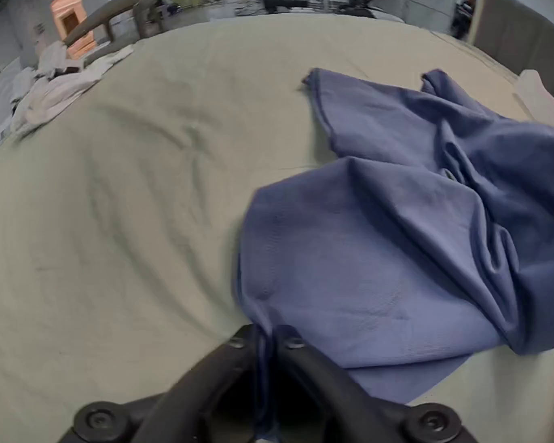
point (291, 276) depth value (inches): 4.6
range to point (125, 52) (inches): 18.1
point (124, 87) depth from viewpoint (inches): 11.3
point (144, 240) z distance from camera (inches): 5.3
closer to camera (point (242, 57) vs point (395, 245)): point (395, 245)
point (392, 370) range from camera (inches): 3.7
